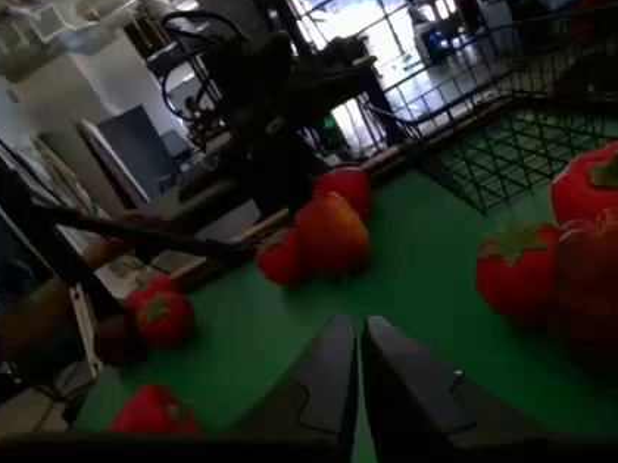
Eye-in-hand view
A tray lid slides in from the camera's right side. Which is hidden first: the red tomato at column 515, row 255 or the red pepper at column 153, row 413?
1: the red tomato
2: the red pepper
1: the red tomato
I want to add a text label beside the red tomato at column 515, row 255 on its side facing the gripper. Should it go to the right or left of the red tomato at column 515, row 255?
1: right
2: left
2: left
